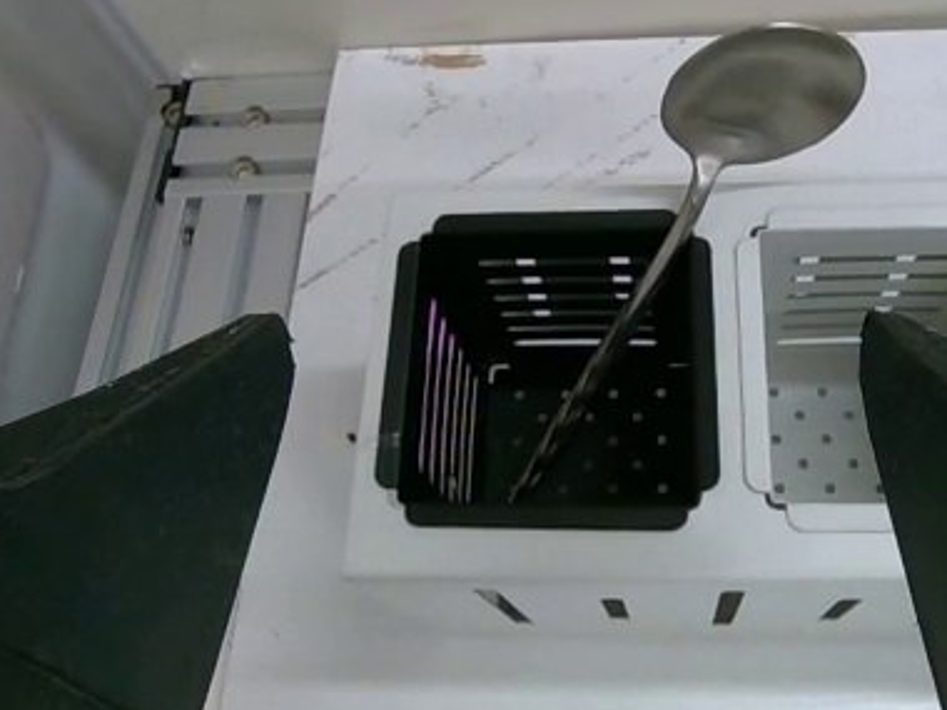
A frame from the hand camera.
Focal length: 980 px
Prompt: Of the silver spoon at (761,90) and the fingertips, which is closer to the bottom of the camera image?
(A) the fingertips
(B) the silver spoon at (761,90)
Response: (A)

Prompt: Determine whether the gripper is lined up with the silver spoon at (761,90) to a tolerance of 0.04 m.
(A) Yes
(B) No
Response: (B)

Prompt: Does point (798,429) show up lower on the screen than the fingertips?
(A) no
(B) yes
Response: (B)

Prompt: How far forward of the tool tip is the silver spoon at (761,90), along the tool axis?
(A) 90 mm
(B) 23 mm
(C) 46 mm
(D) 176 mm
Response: (A)

